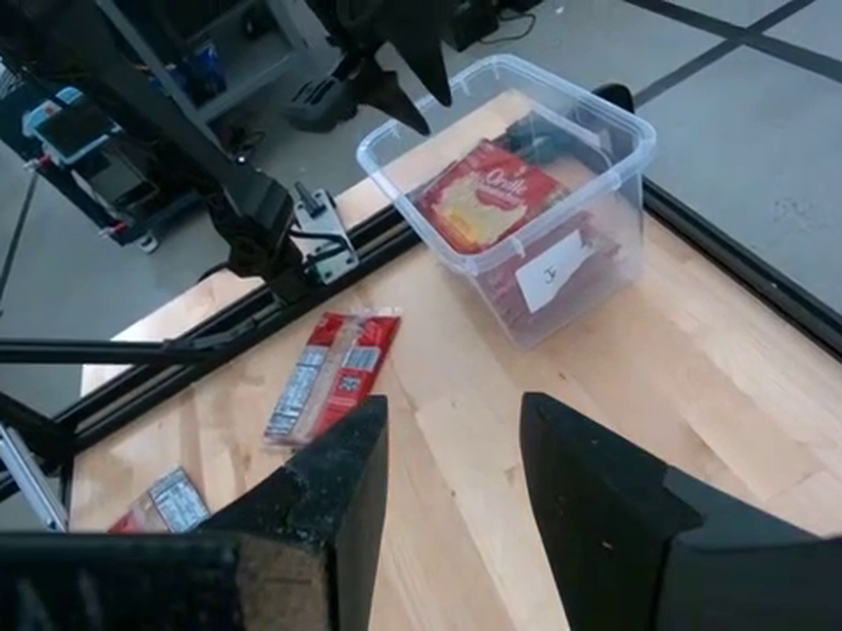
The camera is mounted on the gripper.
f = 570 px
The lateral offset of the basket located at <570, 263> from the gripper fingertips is 13 centimetres to the right.
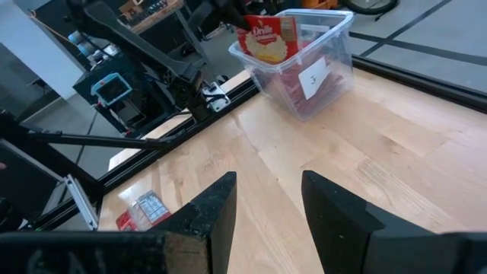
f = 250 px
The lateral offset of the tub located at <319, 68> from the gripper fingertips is 13 centimetres to the right.
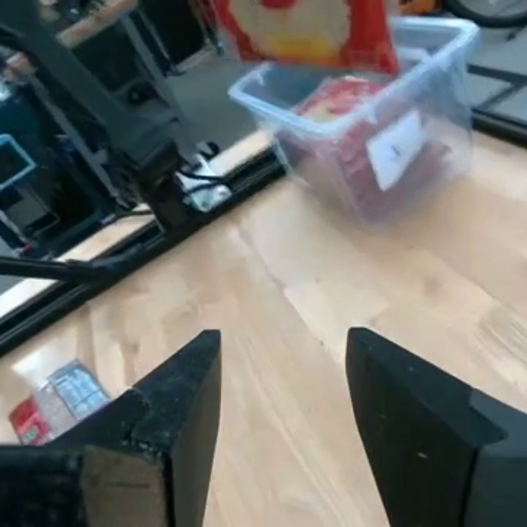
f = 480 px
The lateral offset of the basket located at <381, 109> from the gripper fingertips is 12 centimetres to the right.
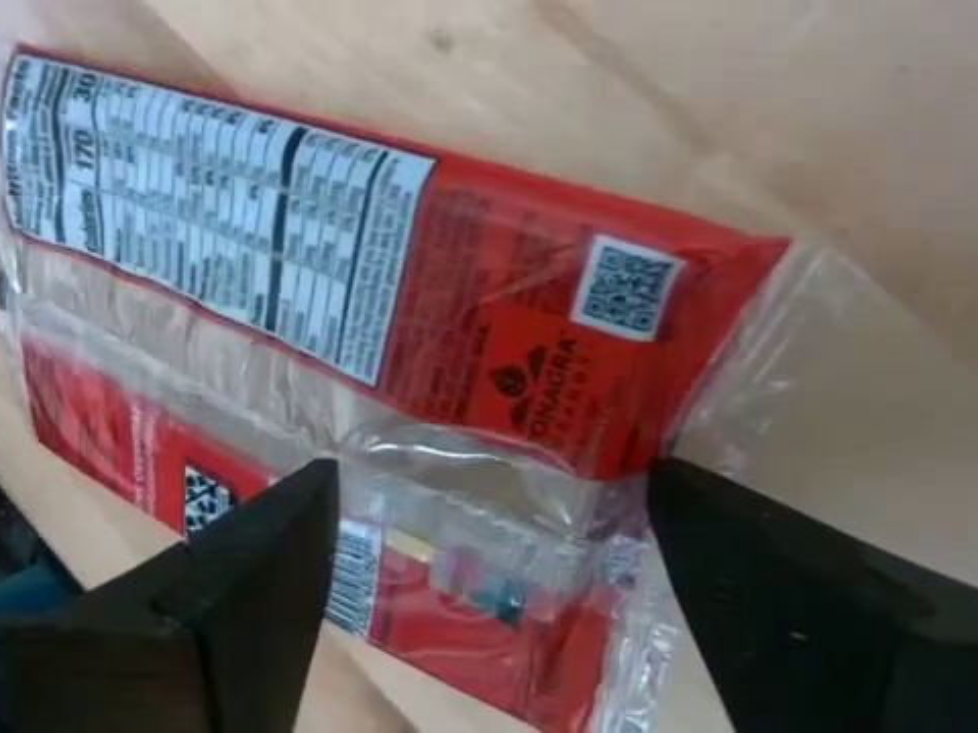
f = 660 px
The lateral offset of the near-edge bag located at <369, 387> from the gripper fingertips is 2 centimetres to the left.
